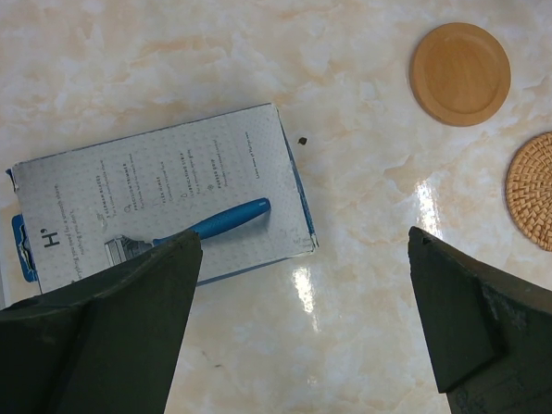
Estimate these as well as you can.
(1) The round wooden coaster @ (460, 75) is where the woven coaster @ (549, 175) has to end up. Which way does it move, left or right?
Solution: Left
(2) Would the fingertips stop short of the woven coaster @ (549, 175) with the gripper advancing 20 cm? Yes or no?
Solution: No
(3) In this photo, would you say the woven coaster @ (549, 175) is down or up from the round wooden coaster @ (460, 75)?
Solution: Down
